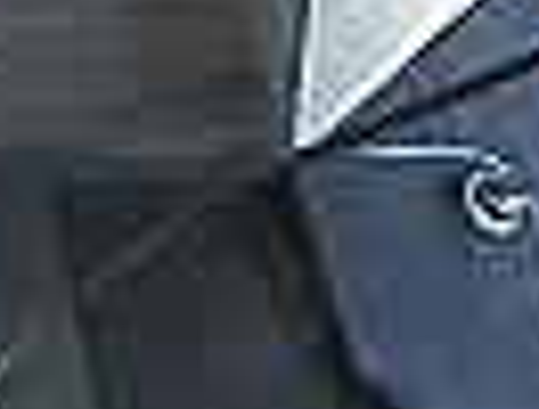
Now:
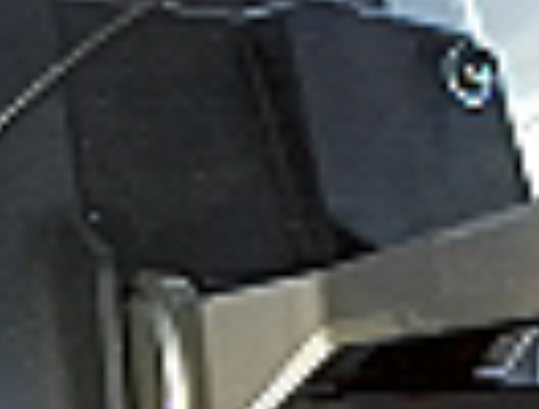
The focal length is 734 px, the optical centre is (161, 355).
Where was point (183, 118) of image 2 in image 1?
[200, 295]
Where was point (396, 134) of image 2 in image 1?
[425, 279]
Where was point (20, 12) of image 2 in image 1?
[22, 223]
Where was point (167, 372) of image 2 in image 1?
out of view
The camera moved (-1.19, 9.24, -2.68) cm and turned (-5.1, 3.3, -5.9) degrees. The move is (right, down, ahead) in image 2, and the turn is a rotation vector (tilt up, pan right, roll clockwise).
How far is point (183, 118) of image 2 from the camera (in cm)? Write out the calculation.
In image 1: (200, 295)
Lens distortion: small
With the camera's turn undone = (200, 295) rotated by (5.1, -3.3, 5.9) degrees = (167, 231)
Parallax in y = 231 - 118 = 113 px
Pixels from centre = 231 - 355 = -124 px
Depth = (focal length · move down - pixels from centre · move ahead) / parallax = (734 · 9.24 - (-124) · (-2.68)) / 113 = (6782.16 - 332.32) / 113 = 6449.84 / 113 = 57.1 cm
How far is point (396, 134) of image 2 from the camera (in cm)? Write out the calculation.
In image 1: (425, 279)
Lens distortion: small
With the camera's turn undone = (425, 279) rotated by (5.1, -3.3, 5.9) degrees = (391, 240)
Parallax in y = 240 - 134 = 106 px
Pixels from centre = 240 - 355 = -115 px
Depth = (focal length · move down - pixels from centre · move ahead) / parallax = (734 · 9.24 - (-115) · (-2.68)) / 106 = (6782.16 - 308.2) / 106 = 6473.96 / 106 = 61.1 cm
